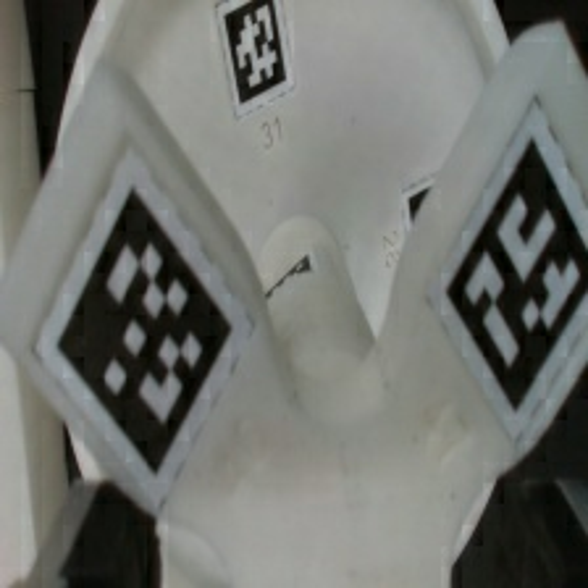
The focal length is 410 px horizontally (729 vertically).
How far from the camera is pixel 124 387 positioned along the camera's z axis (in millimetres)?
69

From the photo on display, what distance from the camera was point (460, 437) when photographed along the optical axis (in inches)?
2.98

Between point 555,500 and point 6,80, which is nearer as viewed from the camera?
point 555,500

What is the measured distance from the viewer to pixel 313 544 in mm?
77

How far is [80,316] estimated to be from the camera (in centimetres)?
6.6

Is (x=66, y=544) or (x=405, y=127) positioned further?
(x=405, y=127)

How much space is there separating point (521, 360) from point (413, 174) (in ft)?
0.377

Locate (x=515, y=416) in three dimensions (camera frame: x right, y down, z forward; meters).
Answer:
(0.040, 0.013, 0.076)

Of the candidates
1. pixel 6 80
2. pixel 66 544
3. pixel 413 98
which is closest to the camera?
pixel 66 544

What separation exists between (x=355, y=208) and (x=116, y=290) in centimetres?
13.0

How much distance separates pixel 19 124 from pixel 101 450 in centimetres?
12.4

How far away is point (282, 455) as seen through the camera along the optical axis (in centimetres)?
7.3

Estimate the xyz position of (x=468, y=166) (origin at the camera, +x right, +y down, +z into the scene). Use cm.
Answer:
(2.8, -1.1, 6.9)

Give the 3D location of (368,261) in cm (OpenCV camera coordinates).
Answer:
(3.2, -0.7, 18.7)

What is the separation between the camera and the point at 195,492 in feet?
0.240

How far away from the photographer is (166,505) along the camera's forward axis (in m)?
0.073

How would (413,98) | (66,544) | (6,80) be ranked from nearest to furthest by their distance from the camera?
(66,544) → (6,80) → (413,98)

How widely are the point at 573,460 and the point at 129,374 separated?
0.757 feet

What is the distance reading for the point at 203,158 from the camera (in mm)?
174

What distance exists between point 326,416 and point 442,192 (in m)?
0.029

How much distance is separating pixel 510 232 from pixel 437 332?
15mm

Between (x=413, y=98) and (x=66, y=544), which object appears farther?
(x=413, y=98)

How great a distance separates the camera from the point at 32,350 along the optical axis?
2.61 inches
